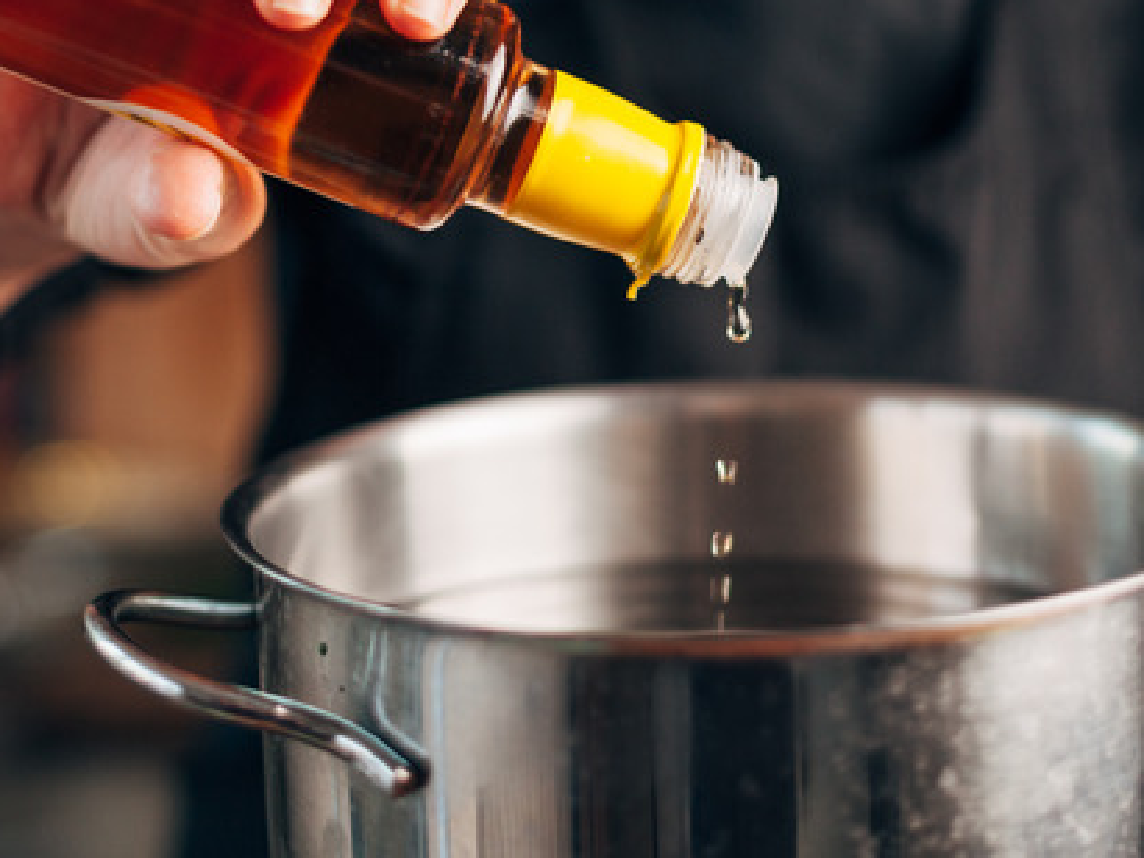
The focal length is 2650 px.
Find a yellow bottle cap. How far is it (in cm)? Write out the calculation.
Pixel: (610, 176)
Opposite edges: (546, 123), (677, 229)
Apparent size = √((677 − 546)² + (229 − 123)²) = 169 px
Physical size ≈ 3.5 cm
Distance from the camera = focal length × physical size ÷ apparent size = 2650 × 3.5 ÷ 169 = 54.9 cm
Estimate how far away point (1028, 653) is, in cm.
49.1
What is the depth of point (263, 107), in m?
0.59
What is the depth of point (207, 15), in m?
0.57
